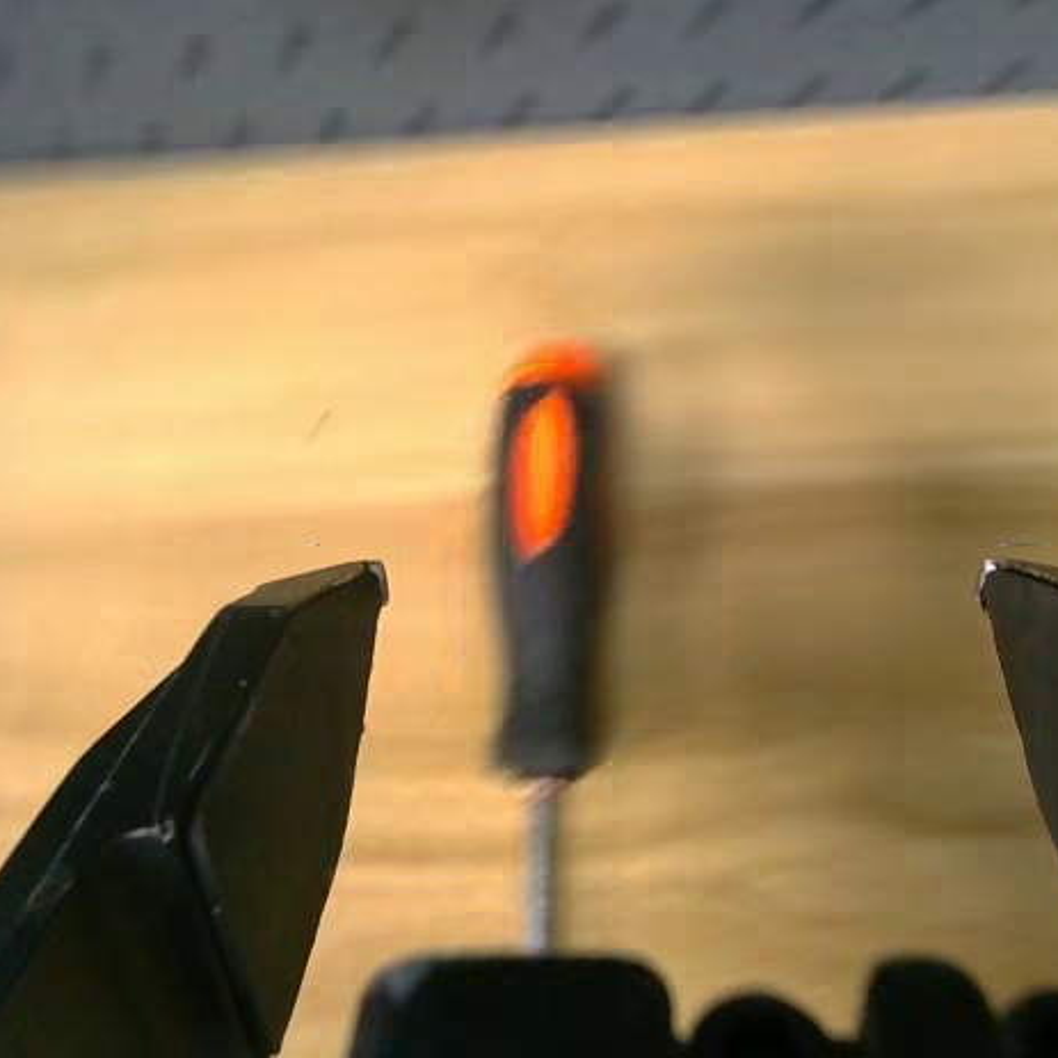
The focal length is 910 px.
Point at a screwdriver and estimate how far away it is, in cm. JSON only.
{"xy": [549, 510], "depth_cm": 18.3}
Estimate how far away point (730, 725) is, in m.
0.179
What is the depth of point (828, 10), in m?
0.216
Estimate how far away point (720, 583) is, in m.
0.191
